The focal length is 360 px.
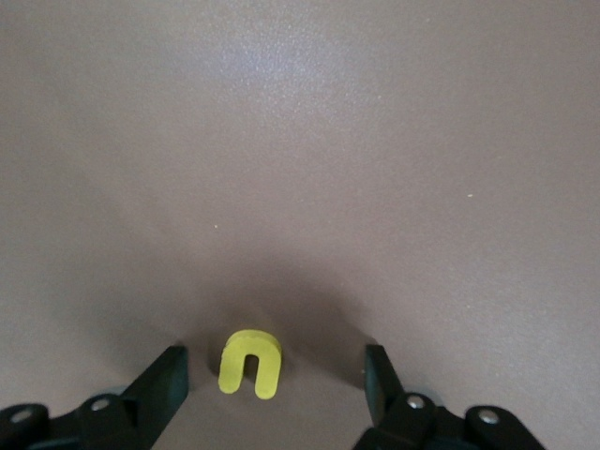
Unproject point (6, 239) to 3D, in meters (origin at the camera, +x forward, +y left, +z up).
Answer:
(0.142, 0.117, -0.005)

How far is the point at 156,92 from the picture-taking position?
140 mm

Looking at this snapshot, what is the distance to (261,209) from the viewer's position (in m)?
0.145

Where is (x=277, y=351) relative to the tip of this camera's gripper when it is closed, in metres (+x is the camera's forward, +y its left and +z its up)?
(-0.021, -0.001, 0.011)

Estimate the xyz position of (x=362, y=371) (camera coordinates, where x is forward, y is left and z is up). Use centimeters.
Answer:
(15.1, -2.5, -6.1)

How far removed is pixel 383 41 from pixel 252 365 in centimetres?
14.0

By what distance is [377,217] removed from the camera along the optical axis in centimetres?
14.7

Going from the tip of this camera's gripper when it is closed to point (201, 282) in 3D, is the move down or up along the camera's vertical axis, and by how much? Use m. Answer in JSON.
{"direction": "up", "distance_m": 0.037}

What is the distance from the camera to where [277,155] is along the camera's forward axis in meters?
0.144

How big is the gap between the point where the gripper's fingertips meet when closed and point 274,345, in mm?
24

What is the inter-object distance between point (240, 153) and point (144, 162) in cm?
3.8

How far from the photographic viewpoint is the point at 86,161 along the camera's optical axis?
0.141 metres

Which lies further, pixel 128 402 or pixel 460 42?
pixel 460 42

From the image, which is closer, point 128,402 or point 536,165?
point 128,402

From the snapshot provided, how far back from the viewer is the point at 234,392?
15.0 centimetres

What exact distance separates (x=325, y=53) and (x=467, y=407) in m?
0.158

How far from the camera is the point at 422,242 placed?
14.8 cm

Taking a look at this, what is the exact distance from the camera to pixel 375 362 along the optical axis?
13.4 centimetres

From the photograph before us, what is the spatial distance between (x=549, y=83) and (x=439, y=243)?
7.8 centimetres

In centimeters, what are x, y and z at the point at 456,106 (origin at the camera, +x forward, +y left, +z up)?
(14.5, -6.2, 4.8)

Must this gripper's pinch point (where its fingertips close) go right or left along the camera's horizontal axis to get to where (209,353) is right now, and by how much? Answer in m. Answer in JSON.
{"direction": "left", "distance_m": 0.027}

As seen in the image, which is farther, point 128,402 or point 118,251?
point 118,251

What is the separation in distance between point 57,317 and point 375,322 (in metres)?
0.129

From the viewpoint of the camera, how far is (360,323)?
0.150 meters
